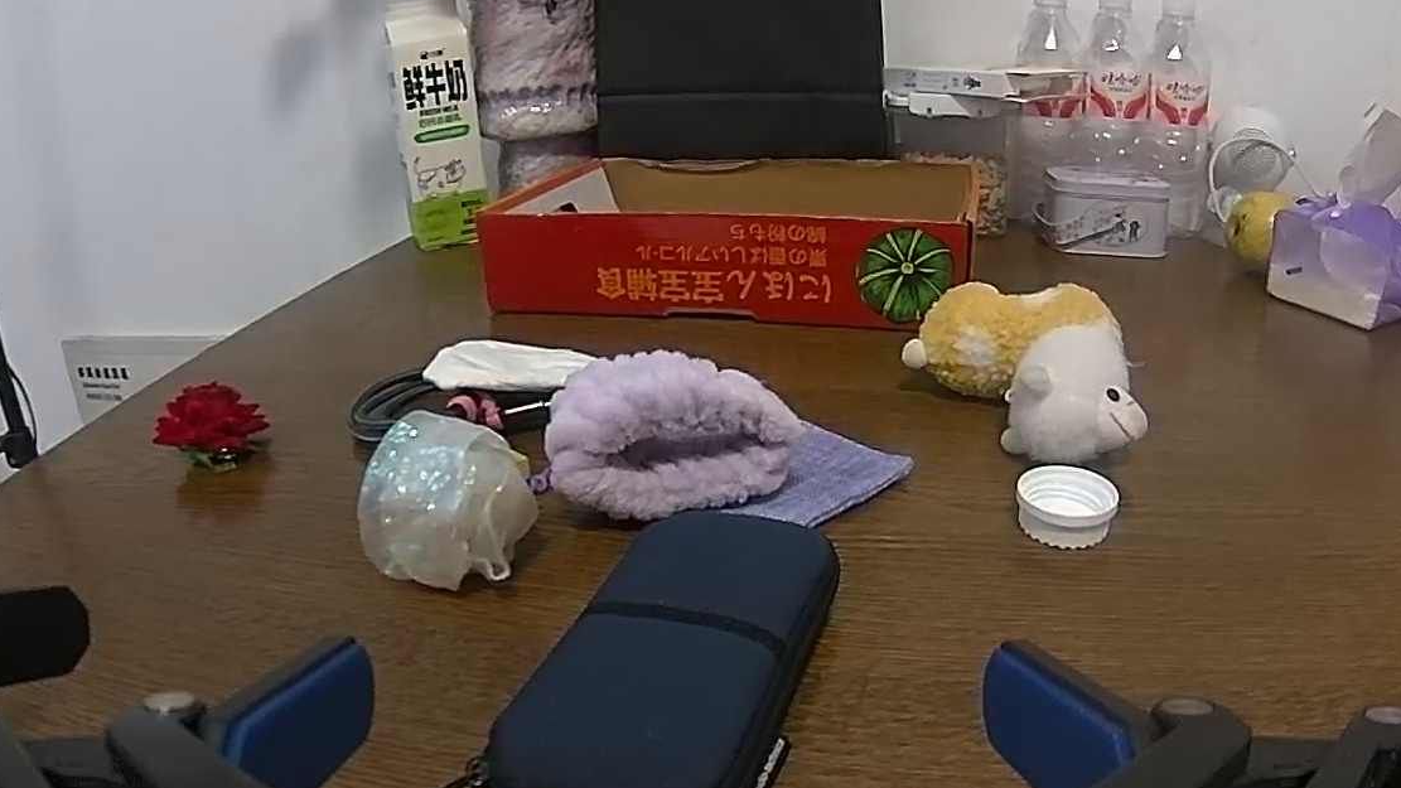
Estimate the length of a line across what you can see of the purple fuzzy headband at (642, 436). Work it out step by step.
Actual span ≈ 9.9 cm
Endpoints: (547, 449), (795, 416)
Span in pixels = √((795 − 547)² + (449 − 416)²) = 250 px
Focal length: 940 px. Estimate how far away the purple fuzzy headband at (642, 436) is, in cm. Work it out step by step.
Depth = focal length × actual span ÷ span in pixels = 940 × 9.9 ÷ 250 = 37.2 cm
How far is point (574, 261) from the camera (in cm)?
61.7
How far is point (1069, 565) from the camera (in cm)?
33.6
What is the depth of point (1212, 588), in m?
0.312
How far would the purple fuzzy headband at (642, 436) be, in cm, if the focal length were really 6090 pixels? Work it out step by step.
Depth = focal length × actual span ÷ span in pixels = 6090 × 9.9 ÷ 250 = 241.2 cm
